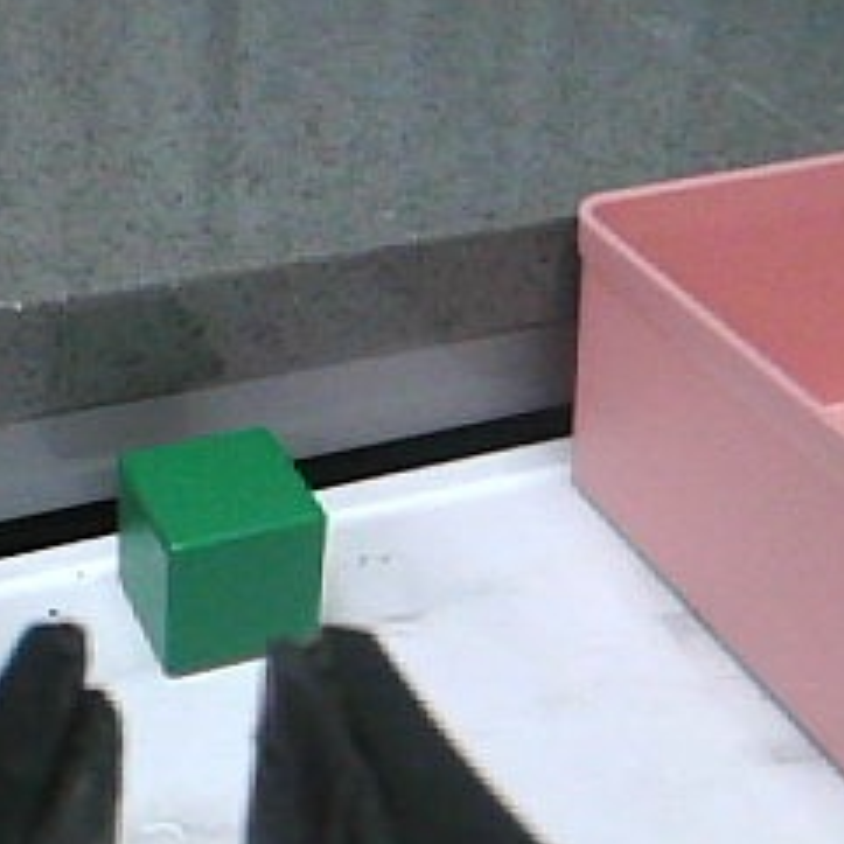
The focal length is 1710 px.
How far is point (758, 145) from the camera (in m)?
0.601
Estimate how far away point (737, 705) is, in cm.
49.4
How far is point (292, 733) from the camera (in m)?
0.106
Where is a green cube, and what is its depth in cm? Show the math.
Pixel: (222, 527)
Endpoints: (199, 437), (245, 657)
Apparent size = sqrt((245 - 199)**2 + (657 - 437)**2) = 225 px
Actual size ~ 6.6 cm
Depth = focal length * actual size / apparent size = 1710 * 6.6 / 225 = 50.2 cm
